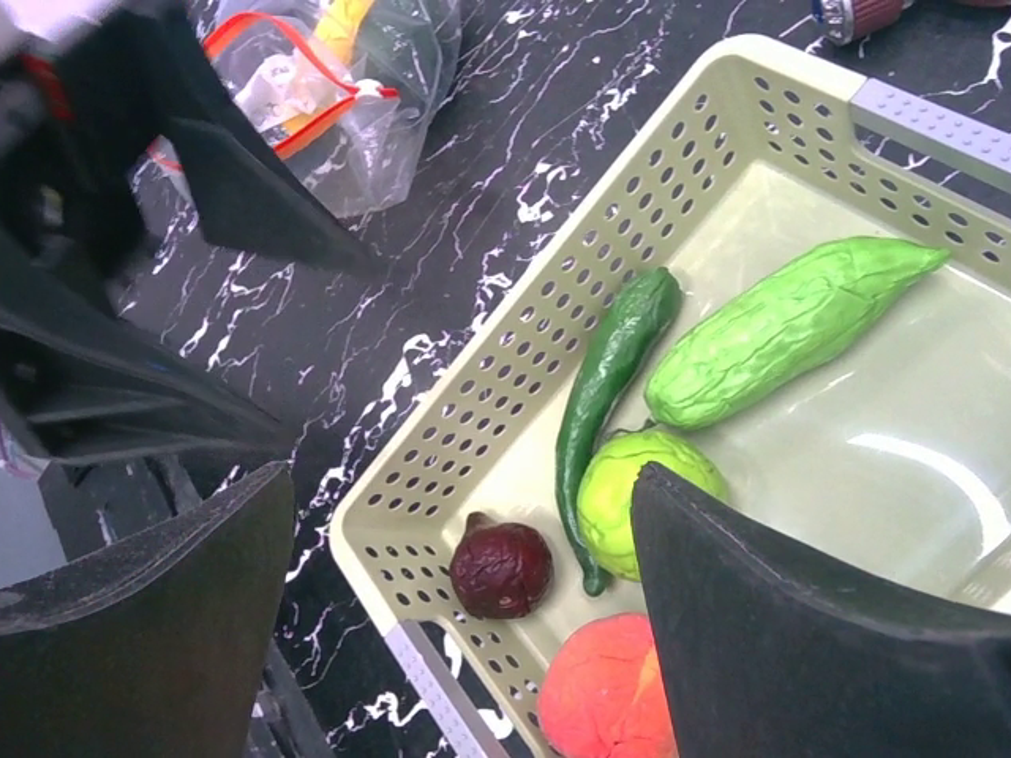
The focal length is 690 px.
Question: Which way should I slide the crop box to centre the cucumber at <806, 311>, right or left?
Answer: right

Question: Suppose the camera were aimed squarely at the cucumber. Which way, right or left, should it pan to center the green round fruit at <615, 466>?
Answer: left

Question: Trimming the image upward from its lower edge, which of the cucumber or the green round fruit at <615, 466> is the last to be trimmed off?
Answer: the cucumber

